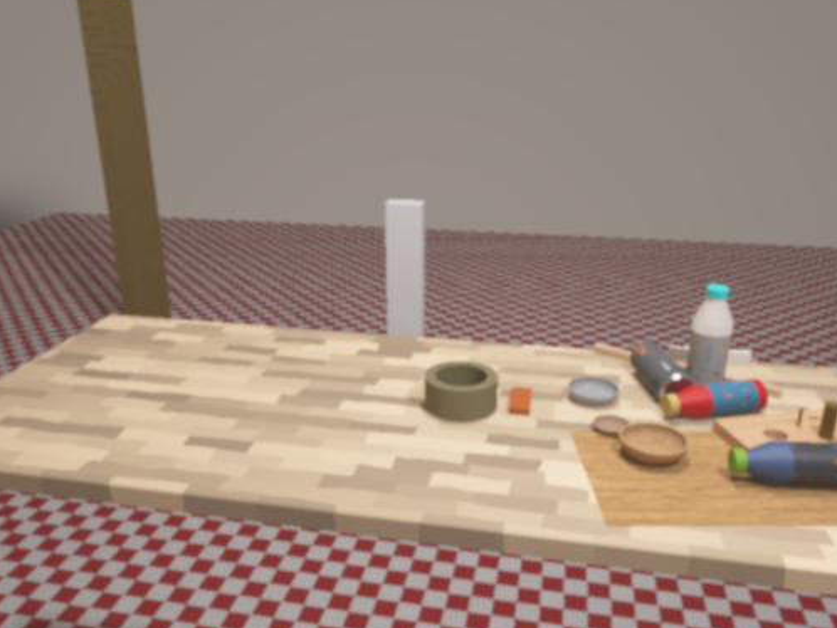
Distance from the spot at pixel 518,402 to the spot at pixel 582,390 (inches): 4.5
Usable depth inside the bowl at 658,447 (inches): 0.9
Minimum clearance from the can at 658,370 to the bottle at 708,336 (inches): 0.5
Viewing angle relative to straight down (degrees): 70
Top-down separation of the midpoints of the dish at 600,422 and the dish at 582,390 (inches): 3.8
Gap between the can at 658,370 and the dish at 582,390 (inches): 1.9
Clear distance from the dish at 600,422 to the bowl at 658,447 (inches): 0.4
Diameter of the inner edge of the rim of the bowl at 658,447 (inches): 3.2
